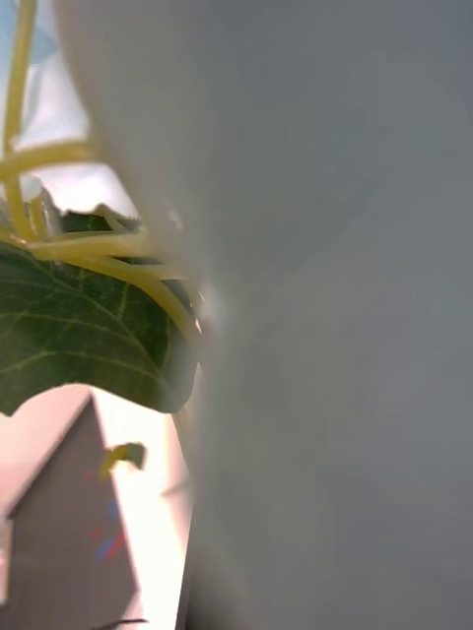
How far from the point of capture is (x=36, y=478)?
9.467ft

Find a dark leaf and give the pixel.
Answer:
[80,335]

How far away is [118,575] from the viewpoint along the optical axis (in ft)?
5.747

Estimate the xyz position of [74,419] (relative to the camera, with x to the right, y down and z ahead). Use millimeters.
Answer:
(-1166, 770, 2864)

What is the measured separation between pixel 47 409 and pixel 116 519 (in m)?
1.090

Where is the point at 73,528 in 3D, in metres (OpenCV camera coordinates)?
(-0.915, 1.228, 2.220)

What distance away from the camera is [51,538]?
2.336 metres

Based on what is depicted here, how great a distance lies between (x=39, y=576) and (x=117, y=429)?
6.926 feet

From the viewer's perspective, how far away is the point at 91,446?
253.5 centimetres

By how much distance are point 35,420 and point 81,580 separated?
114.5 centimetres

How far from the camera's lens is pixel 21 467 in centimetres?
277.5

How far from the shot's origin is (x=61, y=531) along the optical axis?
7.554 ft

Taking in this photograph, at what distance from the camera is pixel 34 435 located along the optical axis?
2.731 meters

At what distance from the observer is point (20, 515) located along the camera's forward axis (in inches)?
111.35

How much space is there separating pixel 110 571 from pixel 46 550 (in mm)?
787
